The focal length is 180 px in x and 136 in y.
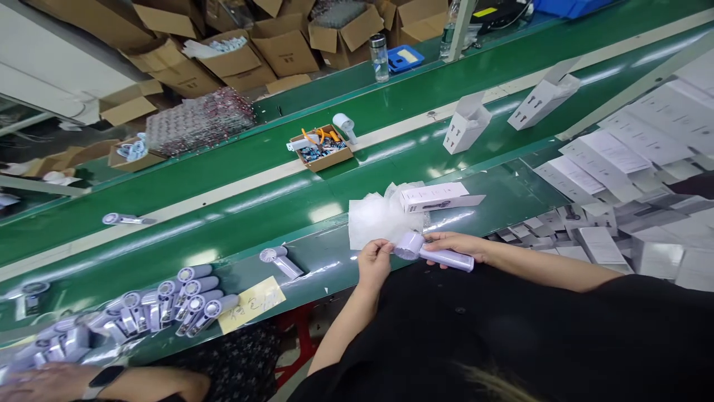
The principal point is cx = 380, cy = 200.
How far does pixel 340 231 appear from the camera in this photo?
59.9 centimetres

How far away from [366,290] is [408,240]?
0.470 ft

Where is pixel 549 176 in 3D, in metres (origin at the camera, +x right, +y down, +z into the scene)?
(0.554, -0.104, 0.575)

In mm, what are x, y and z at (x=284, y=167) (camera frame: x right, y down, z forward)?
(-414, -190, 755)

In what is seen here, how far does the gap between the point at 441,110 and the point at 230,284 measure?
1188mm

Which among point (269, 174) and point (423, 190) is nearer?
point (423, 190)

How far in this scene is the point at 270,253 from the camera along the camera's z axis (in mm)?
555

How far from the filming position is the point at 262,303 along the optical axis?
0.559 metres

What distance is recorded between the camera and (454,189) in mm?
549

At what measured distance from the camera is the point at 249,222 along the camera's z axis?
0.708m

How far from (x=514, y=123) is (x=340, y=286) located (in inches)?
39.13

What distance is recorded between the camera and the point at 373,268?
32.7 centimetres

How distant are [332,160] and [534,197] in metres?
0.736

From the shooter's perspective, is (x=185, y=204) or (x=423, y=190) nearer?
(x=423, y=190)

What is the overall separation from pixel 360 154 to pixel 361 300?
69.4cm

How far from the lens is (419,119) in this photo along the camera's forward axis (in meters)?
0.741

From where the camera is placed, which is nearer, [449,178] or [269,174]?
[449,178]

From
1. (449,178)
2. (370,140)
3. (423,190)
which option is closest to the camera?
(423,190)

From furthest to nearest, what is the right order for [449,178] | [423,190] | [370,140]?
[370,140] > [449,178] > [423,190]

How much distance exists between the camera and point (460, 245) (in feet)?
1.081

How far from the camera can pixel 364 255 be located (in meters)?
0.342

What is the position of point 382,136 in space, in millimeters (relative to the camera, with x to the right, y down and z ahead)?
(8, -354, 733)

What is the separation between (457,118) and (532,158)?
365 millimetres
